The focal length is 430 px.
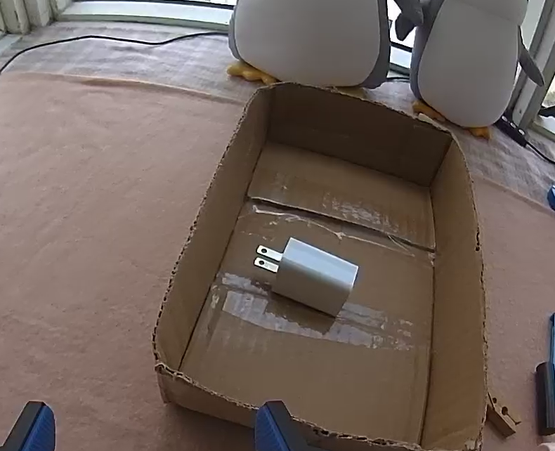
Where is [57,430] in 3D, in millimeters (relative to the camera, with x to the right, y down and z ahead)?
(-118, 113, 197)

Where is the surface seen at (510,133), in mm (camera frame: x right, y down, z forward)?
(310, -128, 500)

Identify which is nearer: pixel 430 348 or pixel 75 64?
pixel 430 348

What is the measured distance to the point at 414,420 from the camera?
0.770 ft

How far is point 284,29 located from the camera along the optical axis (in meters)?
0.419

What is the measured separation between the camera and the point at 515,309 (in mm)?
314

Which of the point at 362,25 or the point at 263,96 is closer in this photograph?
the point at 263,96

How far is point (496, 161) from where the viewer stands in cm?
44.9

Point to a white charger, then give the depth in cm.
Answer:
(312,277), 25.4 cm

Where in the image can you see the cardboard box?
(456,281)

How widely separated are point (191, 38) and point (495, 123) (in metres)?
0.407

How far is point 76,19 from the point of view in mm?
553

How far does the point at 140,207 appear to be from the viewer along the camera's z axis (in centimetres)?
31.6

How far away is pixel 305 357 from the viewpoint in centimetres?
25.0

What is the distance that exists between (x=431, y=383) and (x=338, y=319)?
7.4 cm

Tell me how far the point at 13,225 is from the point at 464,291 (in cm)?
32.5

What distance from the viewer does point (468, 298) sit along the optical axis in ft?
0.811

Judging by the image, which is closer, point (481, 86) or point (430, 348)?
point (430, 348)

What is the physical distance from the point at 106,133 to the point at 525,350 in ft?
1.314
